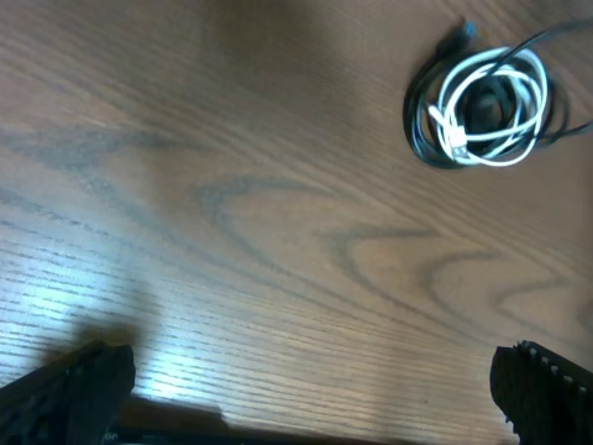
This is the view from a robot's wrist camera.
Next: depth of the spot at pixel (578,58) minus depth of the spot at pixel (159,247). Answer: ~128 mm
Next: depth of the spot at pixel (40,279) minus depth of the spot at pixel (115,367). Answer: ~174 mm
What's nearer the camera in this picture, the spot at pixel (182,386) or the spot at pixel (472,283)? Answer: the spot at pixel (182,386)
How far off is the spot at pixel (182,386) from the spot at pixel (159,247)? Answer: ~105 mm
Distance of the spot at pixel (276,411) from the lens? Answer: ~326 mm
